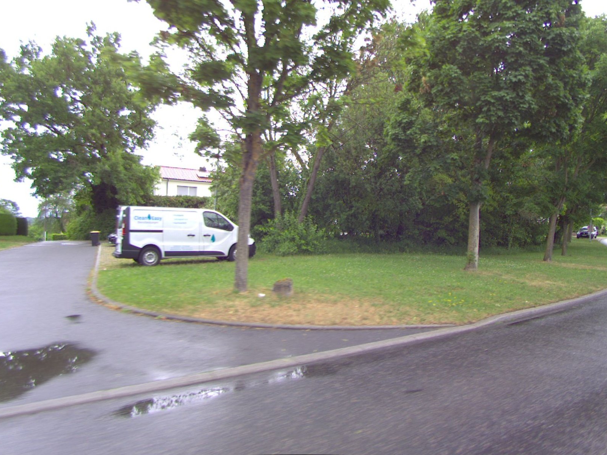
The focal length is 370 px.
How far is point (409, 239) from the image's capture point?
19.5m

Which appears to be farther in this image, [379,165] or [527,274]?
[379,165]

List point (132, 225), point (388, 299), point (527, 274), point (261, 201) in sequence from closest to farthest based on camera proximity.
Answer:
point (388, 299)
point (527, 274)
point (132, 225)
point (261, 201)

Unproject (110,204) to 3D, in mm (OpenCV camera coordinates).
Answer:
(-19285, -2230, 37241)

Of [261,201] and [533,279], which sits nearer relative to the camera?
[533,279]

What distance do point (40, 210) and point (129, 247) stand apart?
205ft

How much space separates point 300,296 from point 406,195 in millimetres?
14366

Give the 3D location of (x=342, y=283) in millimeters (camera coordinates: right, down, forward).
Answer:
(901, 1245, 8591)

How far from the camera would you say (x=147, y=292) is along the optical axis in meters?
7.36

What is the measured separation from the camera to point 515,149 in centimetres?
1397

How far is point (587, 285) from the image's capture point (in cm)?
1016

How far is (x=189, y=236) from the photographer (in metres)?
13.0

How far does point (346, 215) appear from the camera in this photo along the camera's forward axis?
55.9 feet

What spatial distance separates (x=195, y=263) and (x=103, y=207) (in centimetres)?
2778

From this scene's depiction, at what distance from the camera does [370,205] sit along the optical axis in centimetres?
1777

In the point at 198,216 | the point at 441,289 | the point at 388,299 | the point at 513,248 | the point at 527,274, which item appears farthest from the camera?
the point at 513,248

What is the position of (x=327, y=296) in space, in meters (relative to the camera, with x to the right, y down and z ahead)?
(0.47, 1.29, 7.25)

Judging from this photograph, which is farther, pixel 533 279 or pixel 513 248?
pixel 513 248

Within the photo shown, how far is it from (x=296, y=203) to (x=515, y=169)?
35.6ft

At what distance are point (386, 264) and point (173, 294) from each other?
668 centimetres

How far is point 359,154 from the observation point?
1649 centimetres

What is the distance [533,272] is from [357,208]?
7.10m

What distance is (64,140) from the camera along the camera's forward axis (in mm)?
31082
